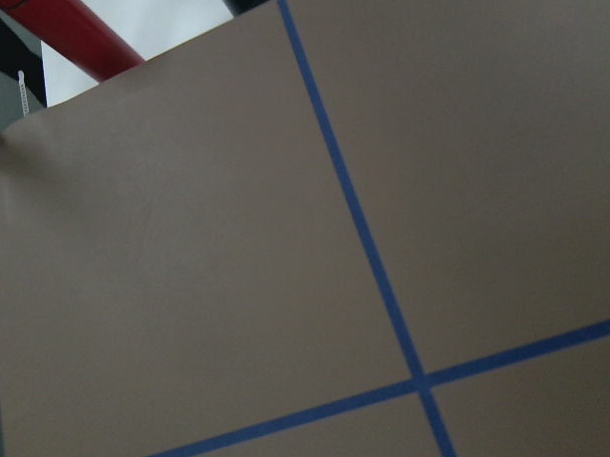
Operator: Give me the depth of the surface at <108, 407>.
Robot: 41.3 cm.
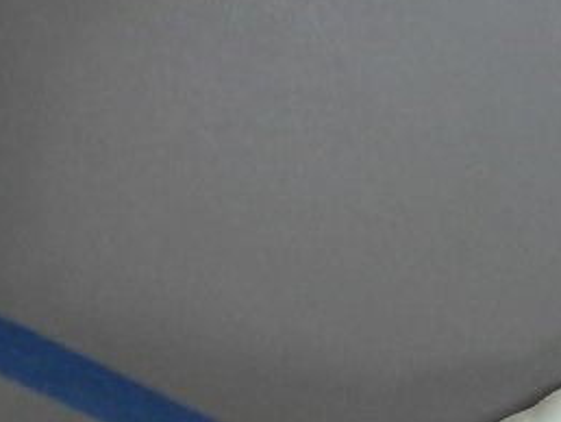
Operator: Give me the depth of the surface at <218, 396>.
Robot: 22.0 cm.
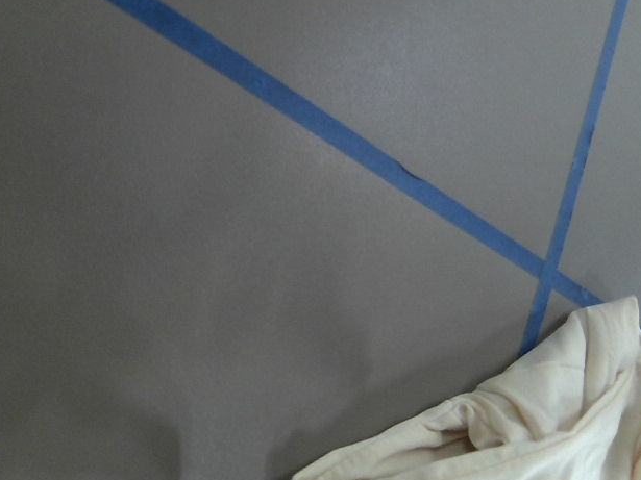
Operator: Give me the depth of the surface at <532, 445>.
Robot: 19.6 cm.
